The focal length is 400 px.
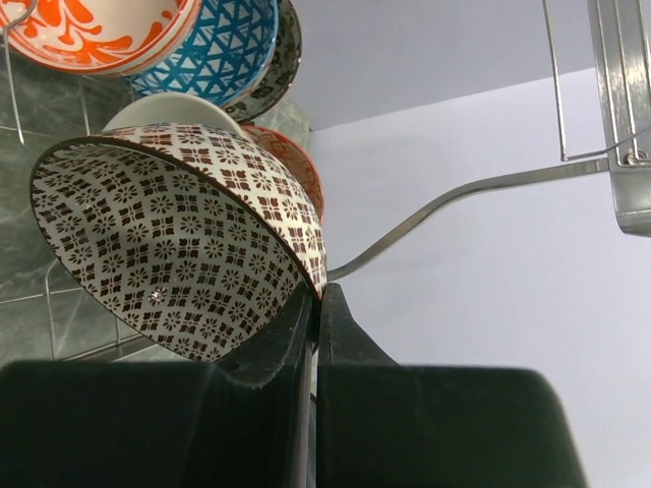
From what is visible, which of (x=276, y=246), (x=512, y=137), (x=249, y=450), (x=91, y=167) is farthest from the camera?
(x=512, y=137)

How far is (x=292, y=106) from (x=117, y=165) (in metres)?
0.521

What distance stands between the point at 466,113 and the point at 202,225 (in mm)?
561

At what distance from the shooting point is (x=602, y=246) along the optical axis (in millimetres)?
531

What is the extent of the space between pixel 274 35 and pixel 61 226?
0.201 meters

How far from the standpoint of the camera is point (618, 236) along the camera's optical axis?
1.728 ft

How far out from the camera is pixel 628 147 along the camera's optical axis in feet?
0.854

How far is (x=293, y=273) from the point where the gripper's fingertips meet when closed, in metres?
0.028

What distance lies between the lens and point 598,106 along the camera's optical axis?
0.564 meters

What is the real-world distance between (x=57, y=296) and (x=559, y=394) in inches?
22.17

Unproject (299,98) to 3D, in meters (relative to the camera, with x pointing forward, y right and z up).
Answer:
(0.629, -0.054, 0.227)

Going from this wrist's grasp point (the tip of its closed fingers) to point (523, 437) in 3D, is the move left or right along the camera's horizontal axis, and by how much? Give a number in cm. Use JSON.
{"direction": "right", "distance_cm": 2.0}

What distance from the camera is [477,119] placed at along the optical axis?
24.63 inches

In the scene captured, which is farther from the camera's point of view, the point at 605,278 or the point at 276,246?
the point at 605,278

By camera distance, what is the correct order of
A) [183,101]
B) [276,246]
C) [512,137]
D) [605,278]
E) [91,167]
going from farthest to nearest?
1. [512,137]
2. [605,278]
3. [183,101]
4. [276,246]
5. [91,167]

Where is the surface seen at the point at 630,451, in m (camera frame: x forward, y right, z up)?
(0.480, 0.359, -0.254)

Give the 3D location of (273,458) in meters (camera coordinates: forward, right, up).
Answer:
(0.061, -0.009, -0.033)

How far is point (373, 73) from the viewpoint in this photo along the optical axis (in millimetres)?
578

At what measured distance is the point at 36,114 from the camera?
0.825 ft

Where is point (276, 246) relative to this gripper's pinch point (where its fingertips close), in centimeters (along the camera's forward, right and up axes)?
(2.8, -2.0, 1.7)

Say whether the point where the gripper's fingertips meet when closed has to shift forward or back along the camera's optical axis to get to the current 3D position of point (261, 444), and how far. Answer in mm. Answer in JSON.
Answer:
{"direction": "back", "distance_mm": 94}

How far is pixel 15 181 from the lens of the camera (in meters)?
0.235

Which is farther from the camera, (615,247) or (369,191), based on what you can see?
(369,191)

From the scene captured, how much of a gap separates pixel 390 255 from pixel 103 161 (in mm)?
518

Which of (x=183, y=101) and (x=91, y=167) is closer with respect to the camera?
(x=91, y=167)

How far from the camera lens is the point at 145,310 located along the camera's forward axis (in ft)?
0.605

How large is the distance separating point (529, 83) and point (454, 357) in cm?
42.8
